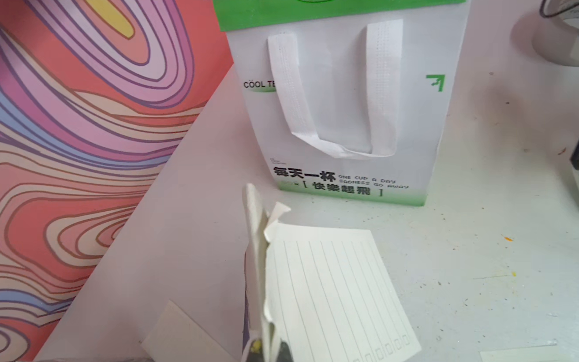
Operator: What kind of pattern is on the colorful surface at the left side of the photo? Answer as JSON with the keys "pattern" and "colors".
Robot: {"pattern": "wavy, swirling bands", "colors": ["red", "orange", "pink", "purple", "blue", "white"]}
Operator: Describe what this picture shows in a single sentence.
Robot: An open pad of lined paper is in front of a white and green carrier bag with Chinese lettering on a pale surface, beside a brightly colored swirling design.
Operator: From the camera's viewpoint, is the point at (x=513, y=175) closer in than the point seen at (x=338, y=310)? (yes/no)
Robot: no
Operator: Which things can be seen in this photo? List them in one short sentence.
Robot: A white and green bag with handles, a lined notepad, a white surface and a colorful swirl-patterned covering are in view.
